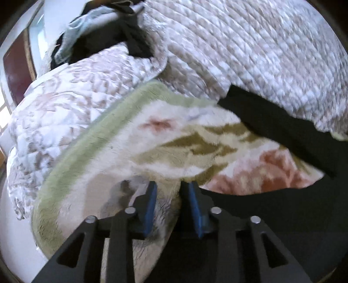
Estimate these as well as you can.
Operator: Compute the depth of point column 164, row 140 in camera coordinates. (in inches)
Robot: 8
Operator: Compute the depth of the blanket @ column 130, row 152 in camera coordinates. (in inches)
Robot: 8
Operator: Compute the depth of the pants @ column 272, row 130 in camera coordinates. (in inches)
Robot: 9
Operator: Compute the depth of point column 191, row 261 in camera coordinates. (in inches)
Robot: 4
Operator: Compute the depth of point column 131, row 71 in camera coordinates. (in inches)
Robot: 11
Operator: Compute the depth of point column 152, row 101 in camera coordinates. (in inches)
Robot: 11
